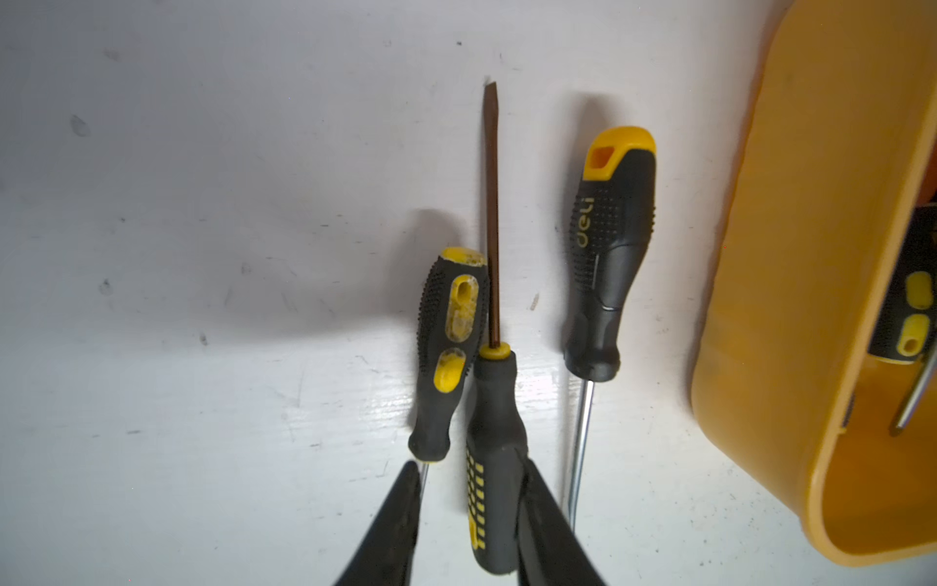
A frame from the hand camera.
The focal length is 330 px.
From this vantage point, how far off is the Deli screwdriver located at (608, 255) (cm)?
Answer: 12.4 cm
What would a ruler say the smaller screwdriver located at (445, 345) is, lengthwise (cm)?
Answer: 8.3 cm
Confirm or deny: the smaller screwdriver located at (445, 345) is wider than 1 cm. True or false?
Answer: True
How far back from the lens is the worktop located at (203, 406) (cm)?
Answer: 12.6 cm
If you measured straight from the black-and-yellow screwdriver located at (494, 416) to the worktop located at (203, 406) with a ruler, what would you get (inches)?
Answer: 4.4 in
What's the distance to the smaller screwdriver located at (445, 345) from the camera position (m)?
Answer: 0.118 m
